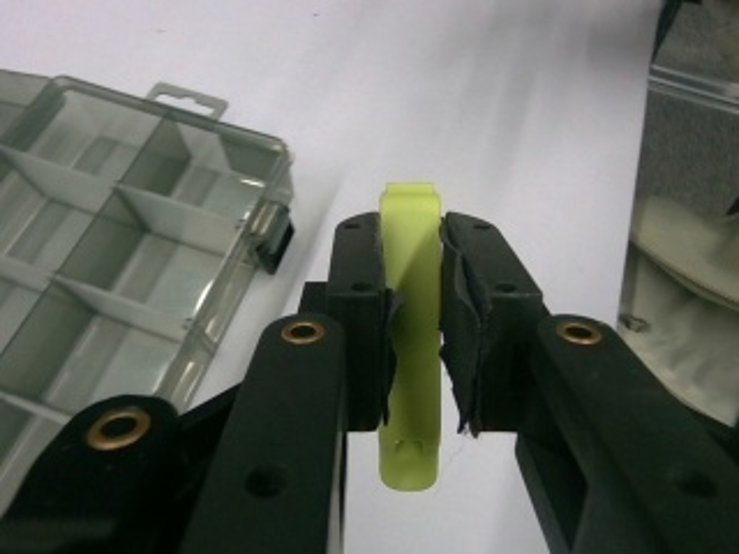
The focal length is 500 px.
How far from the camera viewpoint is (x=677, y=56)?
42.06 inches

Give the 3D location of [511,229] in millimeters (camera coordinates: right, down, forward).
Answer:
(76, -25, 266)

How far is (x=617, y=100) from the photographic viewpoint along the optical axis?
0.306m

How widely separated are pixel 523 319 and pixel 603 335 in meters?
0.012

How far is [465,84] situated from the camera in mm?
312

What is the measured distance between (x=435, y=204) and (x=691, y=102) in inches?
49.75

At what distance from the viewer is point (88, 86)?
10.05 inches

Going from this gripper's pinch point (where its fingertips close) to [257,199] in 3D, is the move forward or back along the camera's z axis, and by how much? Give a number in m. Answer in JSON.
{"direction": "forward", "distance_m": 0.116}

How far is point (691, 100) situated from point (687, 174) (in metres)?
0.200

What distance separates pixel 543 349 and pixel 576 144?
255mm

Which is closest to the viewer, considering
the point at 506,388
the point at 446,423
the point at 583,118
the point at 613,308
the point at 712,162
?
the point at 506,388

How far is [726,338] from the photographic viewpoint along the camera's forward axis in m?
0.270

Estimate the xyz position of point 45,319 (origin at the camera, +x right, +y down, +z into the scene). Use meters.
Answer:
(-0.135, 0.018, 0.210)

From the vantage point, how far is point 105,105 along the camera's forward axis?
260 millimetres

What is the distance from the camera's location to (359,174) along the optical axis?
11.08 inches

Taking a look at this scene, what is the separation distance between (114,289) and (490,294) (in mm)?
222

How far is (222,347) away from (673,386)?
0.236 metres

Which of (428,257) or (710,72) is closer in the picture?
(428,257)

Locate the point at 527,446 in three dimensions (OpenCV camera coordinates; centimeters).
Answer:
(2.6, 2.8, 8.1)

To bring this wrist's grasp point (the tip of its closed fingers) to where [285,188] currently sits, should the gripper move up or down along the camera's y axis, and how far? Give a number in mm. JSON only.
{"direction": "up", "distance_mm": 40}

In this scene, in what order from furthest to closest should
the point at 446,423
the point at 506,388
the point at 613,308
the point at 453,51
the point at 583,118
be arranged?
the point at 453,51, the point at 583,118, the point at 613,308, the point at 446,423, the point at 506,388

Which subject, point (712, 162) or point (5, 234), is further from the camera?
point (712, 162)

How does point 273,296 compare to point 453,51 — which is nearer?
point 273,296

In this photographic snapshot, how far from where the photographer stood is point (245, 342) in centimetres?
23.9

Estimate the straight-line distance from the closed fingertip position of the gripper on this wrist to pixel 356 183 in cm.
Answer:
17.8

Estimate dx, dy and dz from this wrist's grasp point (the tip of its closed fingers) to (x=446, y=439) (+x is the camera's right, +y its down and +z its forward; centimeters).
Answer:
(2.7, 7.6, 11.1)

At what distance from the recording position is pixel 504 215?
27.0 cm
